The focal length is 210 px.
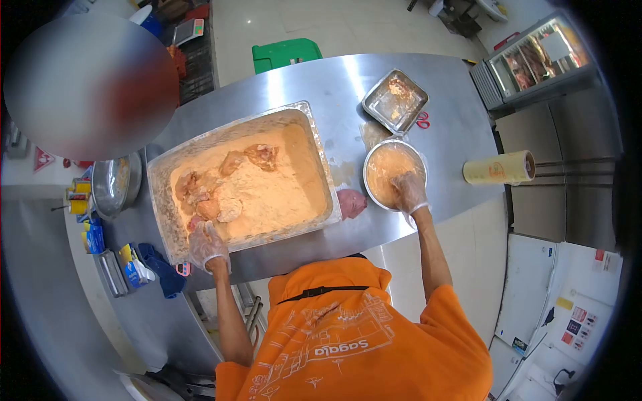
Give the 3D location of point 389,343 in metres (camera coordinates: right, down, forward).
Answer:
(0.112, 0.209, 0.243)

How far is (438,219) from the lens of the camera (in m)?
0.700

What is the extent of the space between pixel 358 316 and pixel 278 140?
531 mm

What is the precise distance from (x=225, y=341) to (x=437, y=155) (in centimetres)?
90.4

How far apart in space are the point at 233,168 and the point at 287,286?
1.263ft

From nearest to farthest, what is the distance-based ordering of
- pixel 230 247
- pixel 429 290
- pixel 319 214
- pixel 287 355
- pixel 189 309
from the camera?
pixel 287 355, pixel 429 290, pixel 230 247, pixel 319 214, pixel 189 309

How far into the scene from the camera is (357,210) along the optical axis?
63.7 cm

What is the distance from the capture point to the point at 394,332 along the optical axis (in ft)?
0.865

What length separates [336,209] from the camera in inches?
20.13

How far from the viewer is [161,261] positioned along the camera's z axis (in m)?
0.604

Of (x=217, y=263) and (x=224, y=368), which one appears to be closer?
(x=224, y=368)

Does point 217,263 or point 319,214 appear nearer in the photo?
point 217,263

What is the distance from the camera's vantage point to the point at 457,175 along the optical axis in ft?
2.182

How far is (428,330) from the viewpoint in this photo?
24.0 centimetres

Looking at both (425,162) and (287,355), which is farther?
(425,162)

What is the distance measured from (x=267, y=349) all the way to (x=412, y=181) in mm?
530

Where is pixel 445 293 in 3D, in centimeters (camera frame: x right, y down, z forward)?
(25.3, 17.4, 31.1)

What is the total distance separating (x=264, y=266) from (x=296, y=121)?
48.0 centimetres

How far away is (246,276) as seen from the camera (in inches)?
26.29

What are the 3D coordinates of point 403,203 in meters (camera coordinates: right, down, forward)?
(0.245, -0.003, 0.532)

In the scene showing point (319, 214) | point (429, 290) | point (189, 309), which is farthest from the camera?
point (189, 309)

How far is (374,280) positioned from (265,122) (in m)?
0.544

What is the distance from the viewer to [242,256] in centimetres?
66.0
